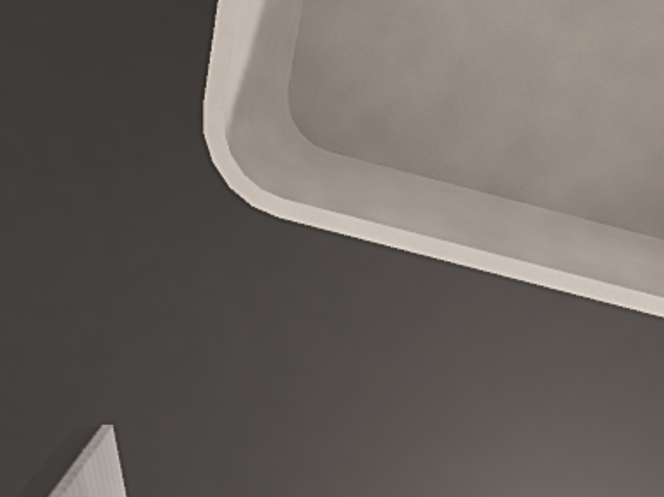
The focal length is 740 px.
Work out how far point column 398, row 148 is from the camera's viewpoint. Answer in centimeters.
I'd say 28.4 centimeters.
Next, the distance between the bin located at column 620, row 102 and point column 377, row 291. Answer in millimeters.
The distance is about 119 millimeters.
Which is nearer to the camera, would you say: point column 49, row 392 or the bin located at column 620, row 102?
It's the bin located at column 620, row 102.
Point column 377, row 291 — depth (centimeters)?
The depth is 30.4 centimeters.
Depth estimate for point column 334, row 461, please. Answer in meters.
I'd estimate 0.331 meters.
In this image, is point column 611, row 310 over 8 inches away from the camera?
Yes
